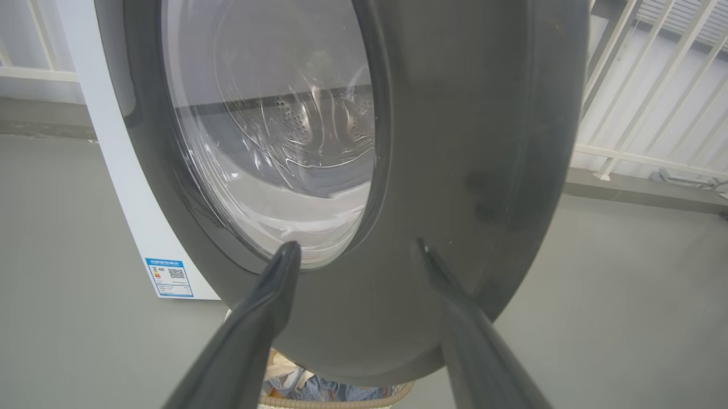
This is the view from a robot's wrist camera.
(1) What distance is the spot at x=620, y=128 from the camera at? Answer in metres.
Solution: 1.298 m
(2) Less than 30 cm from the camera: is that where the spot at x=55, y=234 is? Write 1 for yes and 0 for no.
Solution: 0
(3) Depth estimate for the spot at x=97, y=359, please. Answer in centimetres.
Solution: 46.3 cm
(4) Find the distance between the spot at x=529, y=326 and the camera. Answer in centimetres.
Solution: 65.9 cm
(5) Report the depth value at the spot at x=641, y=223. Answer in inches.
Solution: 46.5 in
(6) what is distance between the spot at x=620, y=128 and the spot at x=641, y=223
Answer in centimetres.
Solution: 46.0 cm
